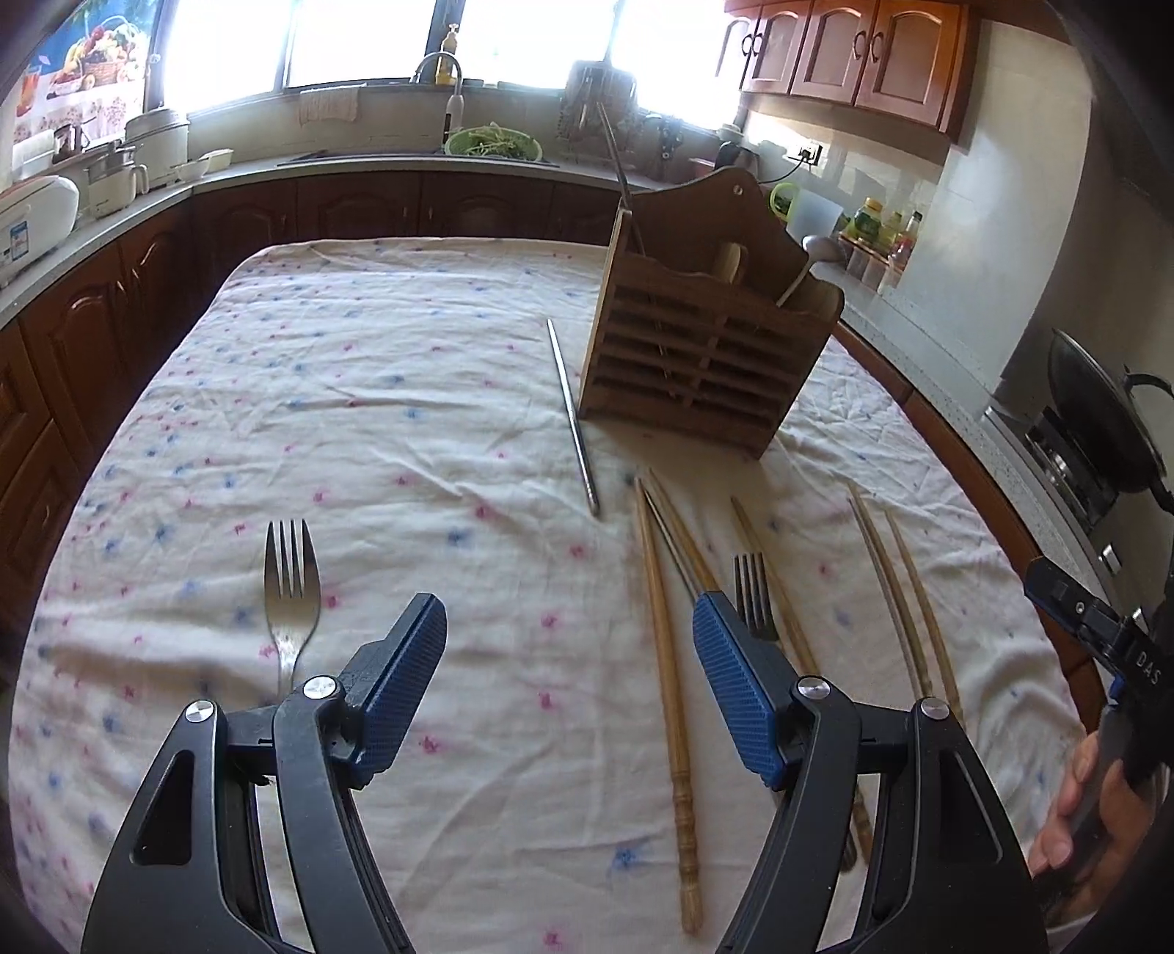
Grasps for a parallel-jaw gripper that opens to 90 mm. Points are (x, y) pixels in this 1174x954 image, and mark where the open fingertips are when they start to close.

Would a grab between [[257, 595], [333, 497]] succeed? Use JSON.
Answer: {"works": false, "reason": "slips"}

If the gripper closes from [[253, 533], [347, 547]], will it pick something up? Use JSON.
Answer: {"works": true}

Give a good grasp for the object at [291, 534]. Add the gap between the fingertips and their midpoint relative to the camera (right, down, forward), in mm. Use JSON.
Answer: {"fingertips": [[254, 551], [335, 556]], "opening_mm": 43, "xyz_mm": [-127, 33, 183]}

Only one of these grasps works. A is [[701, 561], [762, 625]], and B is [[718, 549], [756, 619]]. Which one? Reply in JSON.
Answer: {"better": "B", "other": "slips"}

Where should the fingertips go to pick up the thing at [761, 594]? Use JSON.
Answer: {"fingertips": [[726, 553], [768, 610]]}

